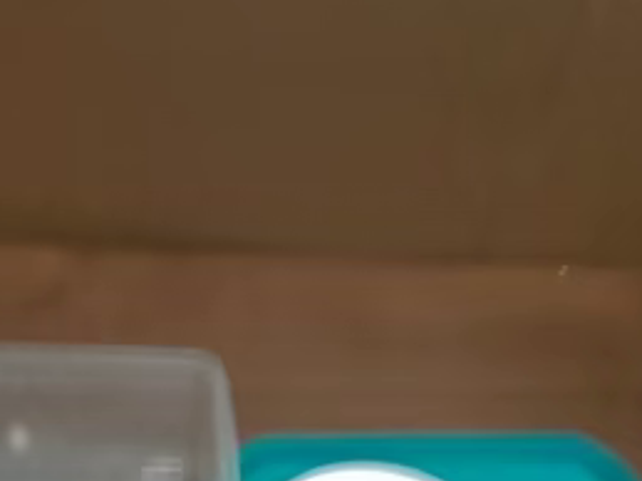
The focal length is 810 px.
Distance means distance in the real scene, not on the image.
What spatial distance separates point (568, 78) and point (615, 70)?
0.120 ft

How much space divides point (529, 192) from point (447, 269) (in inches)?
3.94

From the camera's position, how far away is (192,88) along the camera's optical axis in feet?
2.044

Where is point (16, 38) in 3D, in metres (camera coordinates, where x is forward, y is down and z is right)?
(0.582, -0.145, -0.221)

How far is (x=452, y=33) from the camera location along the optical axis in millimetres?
622

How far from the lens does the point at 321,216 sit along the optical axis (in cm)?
71.5

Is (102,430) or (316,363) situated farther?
(316,363)

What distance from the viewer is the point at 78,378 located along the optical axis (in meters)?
0.470

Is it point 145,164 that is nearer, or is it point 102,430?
point 102,430

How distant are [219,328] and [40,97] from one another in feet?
0.742

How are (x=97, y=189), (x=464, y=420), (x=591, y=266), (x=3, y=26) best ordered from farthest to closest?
(x=591, y=266) > (x=97, y=189) > (x=464, y=420) > (x=3, y=26)

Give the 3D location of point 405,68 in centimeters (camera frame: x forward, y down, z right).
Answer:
(63.5, -13.0, 6.3)

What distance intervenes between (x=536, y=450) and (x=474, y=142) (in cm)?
25.4

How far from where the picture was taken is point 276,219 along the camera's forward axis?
71.2 centimetres

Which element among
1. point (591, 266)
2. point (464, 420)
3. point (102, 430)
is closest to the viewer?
point (102, 430)

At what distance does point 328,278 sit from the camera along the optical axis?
72.1 cm

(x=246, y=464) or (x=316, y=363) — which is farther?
(x=316, y=363)

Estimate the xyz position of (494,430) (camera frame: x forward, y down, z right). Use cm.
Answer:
(61.5, 14.5, 13.2)

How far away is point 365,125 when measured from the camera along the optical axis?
662 mm

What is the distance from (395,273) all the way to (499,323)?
0.102 meters

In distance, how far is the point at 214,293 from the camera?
2.240 ft

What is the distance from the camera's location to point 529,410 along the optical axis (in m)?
0.635

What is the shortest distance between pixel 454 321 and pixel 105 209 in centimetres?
31.6
